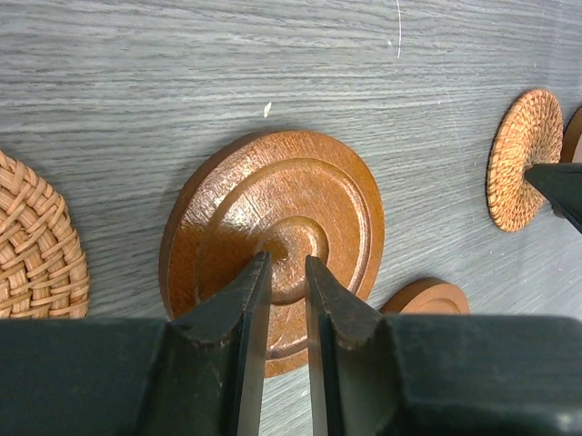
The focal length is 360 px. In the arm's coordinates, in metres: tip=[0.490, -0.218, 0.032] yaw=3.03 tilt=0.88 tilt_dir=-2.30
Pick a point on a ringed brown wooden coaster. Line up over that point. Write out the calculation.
Ringed brown wooden coaster: pixel (294, 195)
Where the gripper would land: (284, 260)
Gap right in the image ≈ 0.003 m
Gap up in the image ≈ 0.028 m
Image right, in the arm's axes = (cos(yaw), sin(yaw)) = (cos(3.03), sin(3.03)) = (-0.994, 0.111)
Image up, in the arm's axes = (-sin(yaw), cos(yaw)) = (-0.111, -0.994)
Move = gap right · image right + gap up · image up = 0.003 · (-0.994, 0.111) + 0.028 · (-0.111, -0.994) = (-0.006, -0.027) m
Goal = tip + move = (0.490, -0.218) + (-0.006, -0.027) = (0.484, -0.245) m
Distance to move = √((-0.006)² + (-0.027)²) = 0.028 m
Lined up already (within 0.02 m)? 0.028 ≥ 0.02, so no
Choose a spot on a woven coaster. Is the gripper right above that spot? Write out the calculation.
Woven coaster: pixel (528, 140)
Where the gripper would land: (284, 260)
Gap right in the image ≈ 0.214 m
Gap up in the image ≈ 0.055 m
Image right, in the arm's axes = (cos(yaw), sin(yaw)) = (cos(3.03), sin(3.03)) = (-0.994, 0.111)
Image up, in the arm's axes = (-sin(yaw), cos(yaw)) = (-0.111, -0.994)
Move = gap right · image right + gap up · image up = 0.214 · (-0.994, 0.111) + 0.055 · (-0.111, -0.994) = (-0.219, -0.031) m
Goal = tip + move = (0.490, -0.218) + (-0.219, -0.031) = (0.271, -0.249) m
Distance to move = √((-0.219)² + (-0.031)²) = 0.221 m
Lined up (within 0.02 m)? 0.221 ≥ 0.02, so no
